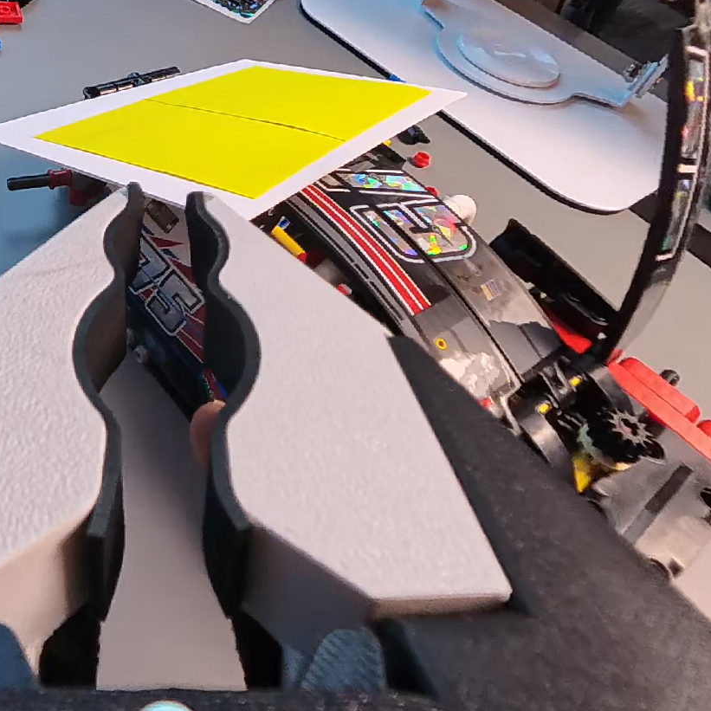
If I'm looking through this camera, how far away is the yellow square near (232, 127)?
197mm

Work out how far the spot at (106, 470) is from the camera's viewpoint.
73mm

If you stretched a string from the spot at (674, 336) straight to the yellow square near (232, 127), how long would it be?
216mm

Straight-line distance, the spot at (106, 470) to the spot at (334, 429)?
26mm

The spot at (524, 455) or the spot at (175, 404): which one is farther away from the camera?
The spot at (175, 404)

